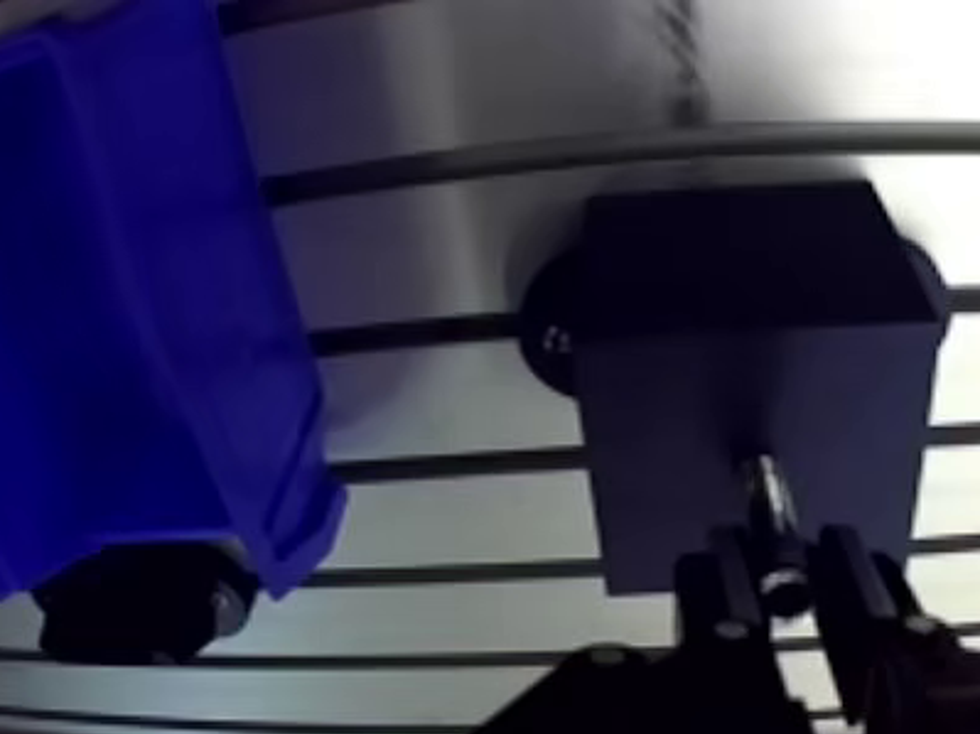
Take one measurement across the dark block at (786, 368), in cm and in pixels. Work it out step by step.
Real size ≈ 7.5 cm
Endpoints: (575, 401), (939, 346)
Size in pixels = √((939 - 575)² + (401 - 346)²) = 368 px
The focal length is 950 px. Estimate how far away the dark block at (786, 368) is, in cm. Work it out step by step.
Depth = focal length · real size / size in pixels = 950 · 7.5 / 368 = 19.4 cm
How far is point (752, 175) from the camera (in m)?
0.231
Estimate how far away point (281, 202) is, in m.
0.239
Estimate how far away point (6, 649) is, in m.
0.384
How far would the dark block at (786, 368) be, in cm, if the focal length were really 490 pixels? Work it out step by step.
Depth = focal length · real size / size in pixels = 490 · 7.5 / 368 = 10.0 cm
